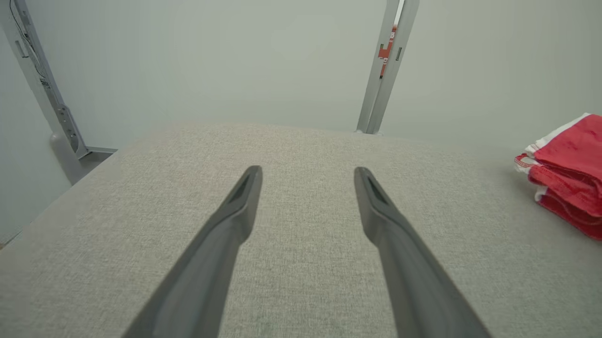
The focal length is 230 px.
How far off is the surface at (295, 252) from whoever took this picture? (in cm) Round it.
I'd say 21cm.
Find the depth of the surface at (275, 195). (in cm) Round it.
Somewhere near 27cm.
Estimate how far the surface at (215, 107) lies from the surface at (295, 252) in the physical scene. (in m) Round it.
Looks like 0.63m.
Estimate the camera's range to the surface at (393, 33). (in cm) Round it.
Somewhere near 61cm.
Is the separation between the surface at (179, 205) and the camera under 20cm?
no
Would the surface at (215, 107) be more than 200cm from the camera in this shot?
no
